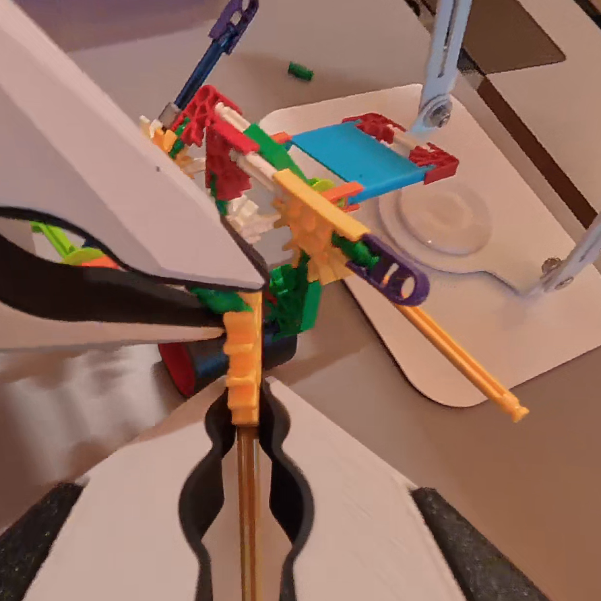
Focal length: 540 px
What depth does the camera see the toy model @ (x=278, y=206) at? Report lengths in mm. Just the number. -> 177
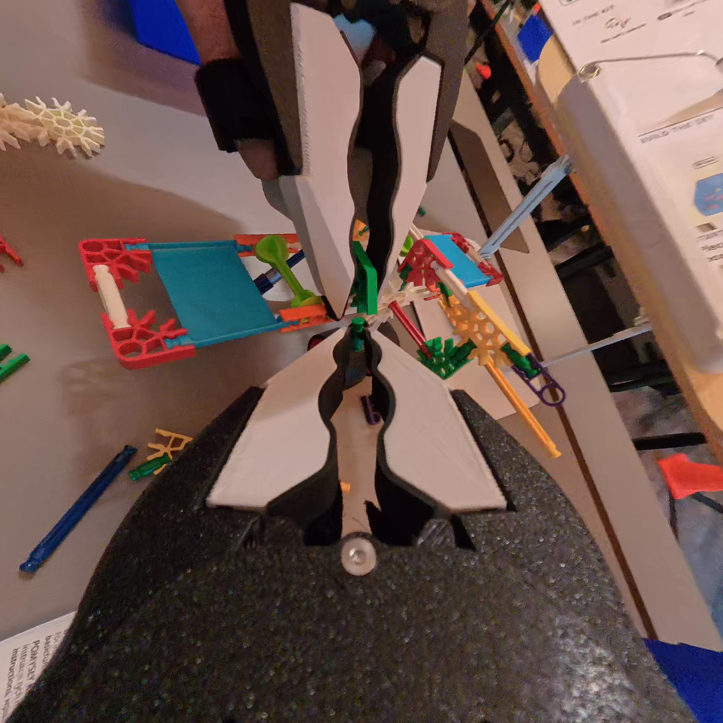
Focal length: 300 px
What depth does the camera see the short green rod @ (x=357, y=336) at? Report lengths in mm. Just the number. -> 144
